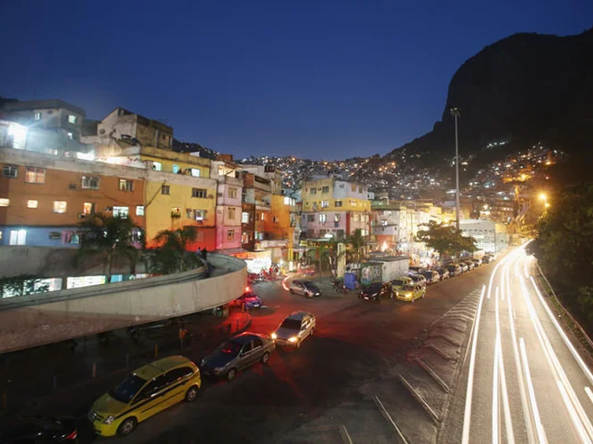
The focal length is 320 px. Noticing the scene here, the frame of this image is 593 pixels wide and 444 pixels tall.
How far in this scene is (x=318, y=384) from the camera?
1225 centimetres

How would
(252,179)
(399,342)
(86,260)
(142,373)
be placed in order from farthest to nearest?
(252,179)
(86,260)
(399,342)
(142,373)

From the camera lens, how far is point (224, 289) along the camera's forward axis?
1828 cm

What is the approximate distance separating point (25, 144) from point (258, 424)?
40.9 metres

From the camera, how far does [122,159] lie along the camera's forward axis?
112 ft

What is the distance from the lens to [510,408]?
433 inches

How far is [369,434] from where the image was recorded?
935 cm

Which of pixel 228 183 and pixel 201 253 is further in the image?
pixel 228 183

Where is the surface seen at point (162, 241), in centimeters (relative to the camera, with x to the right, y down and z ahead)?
(-1215, 173, 2880)

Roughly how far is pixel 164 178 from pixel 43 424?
26643 millimetres

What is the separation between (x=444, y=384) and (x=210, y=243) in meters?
27.8

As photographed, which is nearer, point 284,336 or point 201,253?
point 284,336

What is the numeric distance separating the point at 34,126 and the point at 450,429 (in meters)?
52.0

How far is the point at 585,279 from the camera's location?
95.7 feet

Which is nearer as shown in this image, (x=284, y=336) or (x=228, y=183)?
(x=284, y=336)

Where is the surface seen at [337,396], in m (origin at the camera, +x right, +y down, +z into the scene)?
(1.45, 6.23, 11.45)

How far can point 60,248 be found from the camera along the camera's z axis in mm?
22290

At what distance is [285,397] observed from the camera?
1124 centimetres

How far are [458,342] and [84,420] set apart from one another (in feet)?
56.0

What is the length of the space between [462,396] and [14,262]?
2583 cm

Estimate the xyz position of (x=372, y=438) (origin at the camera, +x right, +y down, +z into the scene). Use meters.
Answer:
(2.16, 6.19, 9.20)

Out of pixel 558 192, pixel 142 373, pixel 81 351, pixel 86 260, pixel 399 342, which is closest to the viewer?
pixel 142 373

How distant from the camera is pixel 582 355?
16.2m
